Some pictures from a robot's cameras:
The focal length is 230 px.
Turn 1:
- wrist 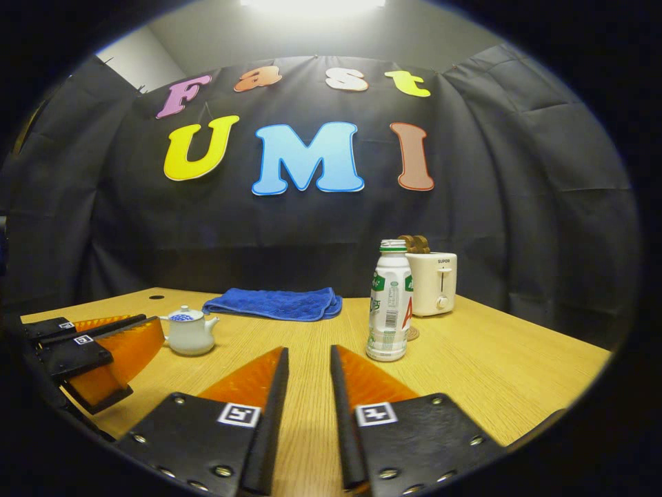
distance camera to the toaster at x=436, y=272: 47.0 cm
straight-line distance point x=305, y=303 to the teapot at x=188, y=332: 31.7 cm
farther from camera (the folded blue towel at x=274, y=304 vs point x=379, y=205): point x=379, y=205
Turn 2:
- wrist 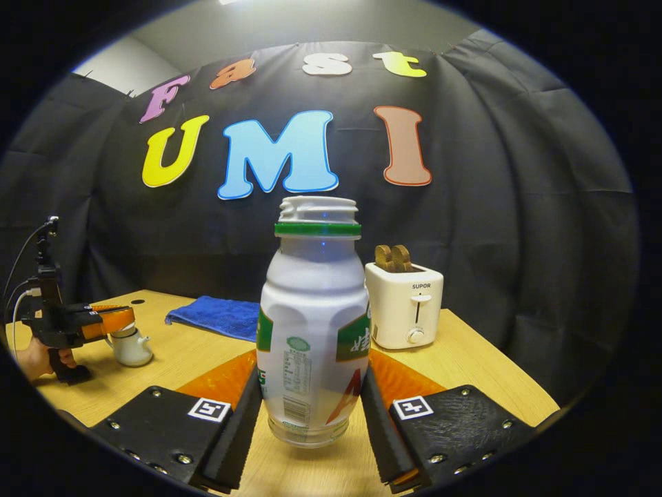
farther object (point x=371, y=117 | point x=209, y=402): point x=371, y=117
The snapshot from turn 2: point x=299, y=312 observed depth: 7.9 cm
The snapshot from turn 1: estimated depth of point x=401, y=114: 72.2 cm
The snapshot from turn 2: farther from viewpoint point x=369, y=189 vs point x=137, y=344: point x=369, y=189
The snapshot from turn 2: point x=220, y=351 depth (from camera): 35.2 cm
